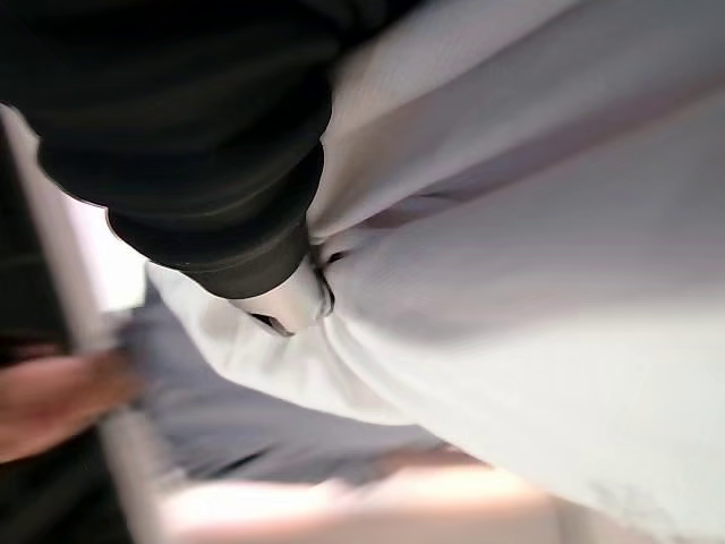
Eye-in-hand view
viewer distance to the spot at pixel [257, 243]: 6.1 cm
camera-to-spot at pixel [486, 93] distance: 7.8 cm
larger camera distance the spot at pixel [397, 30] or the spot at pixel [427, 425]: the spot at pixel [427, 425]
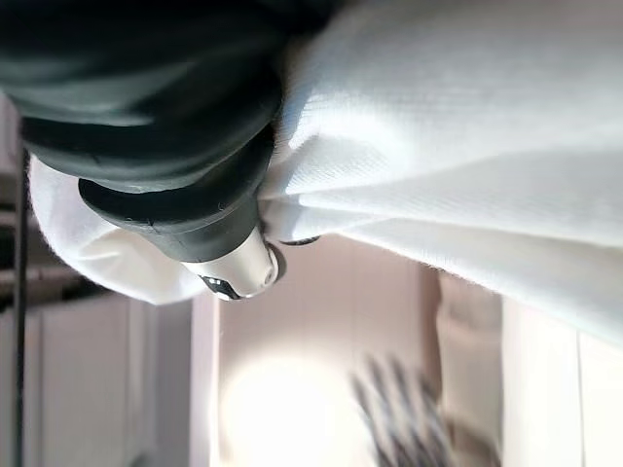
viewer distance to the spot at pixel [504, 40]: 4.7 cm
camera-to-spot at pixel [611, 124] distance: 4.1 cm
